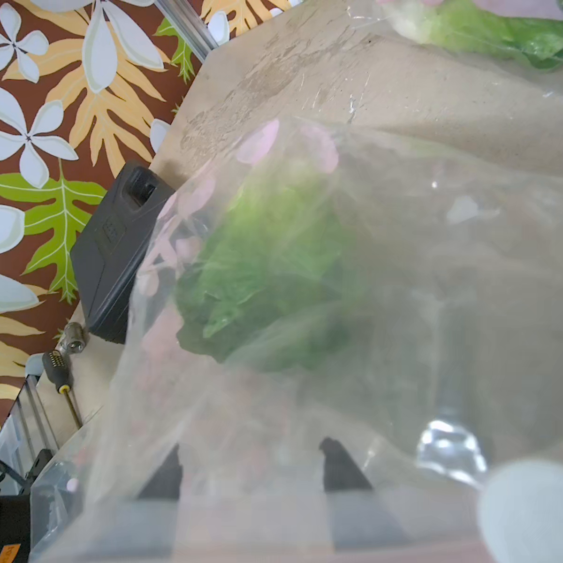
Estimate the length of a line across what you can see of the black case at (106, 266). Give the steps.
Real size ≈ 24.0 cm
Opposite edges: (87, 328), (140, 165)
Size in pixels = √((140 − 87)² + (328 − 165)²) = 171 px
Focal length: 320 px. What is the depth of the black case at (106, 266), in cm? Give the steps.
Depth = focal length × real size ÷ size in pixels = 320 × 24.0 ÷ 171 = 44.9 cm
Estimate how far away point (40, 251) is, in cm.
57.4
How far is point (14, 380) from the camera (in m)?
0.584
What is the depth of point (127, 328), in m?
0.361
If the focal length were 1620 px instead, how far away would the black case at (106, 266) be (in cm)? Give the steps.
Depth = focal length × real size ÷ size in pixels = 1620 × 24.0 ÷ 171 = 227.4 cm
